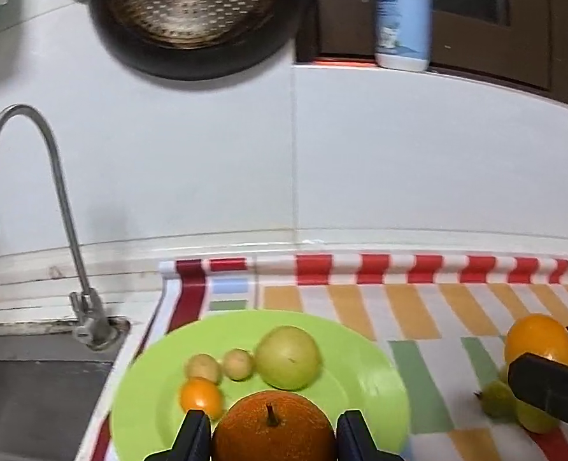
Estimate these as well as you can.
Of the stem located at column 271, row 414 and the surface at column 47, row 197, the one sitting further away is the surface at column 47, row 197.
As far as I can tell, the green plate located at column 367, row 391 is 10.8 in from the camera.
The direct distance between the pump bottle located at column 404, row 0 and the green plate located at column 367, row 391 works out to 15.6 in.
Checking the pump bottle located at column 404, row 0 against the surface at column 502, row 198, the one with less depth is the pump bottle located at column 404, row 0.
The distance separating the surface at column 198, row 292 and the stem located at column 271, row 414 is roughly 14.0 in.
Comparing the surface at column 362, row 431 and the surface at column 472, row 321, the more distant object is the surface at column 472, row 321.
The range from the camera to the surface at column 117, row 153 is 16.1 in.
